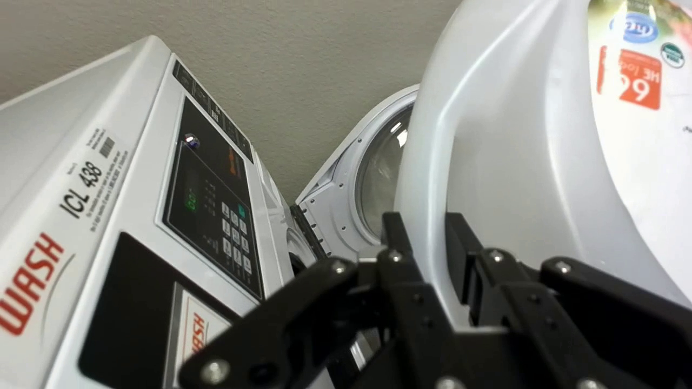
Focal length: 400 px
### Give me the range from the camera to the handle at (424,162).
16.4 cm

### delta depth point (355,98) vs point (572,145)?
70.1 cm

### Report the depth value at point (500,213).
18.1 cm

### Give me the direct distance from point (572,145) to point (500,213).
4.3 cm

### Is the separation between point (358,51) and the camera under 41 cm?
No

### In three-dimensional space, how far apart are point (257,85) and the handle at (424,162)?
71.0 cm

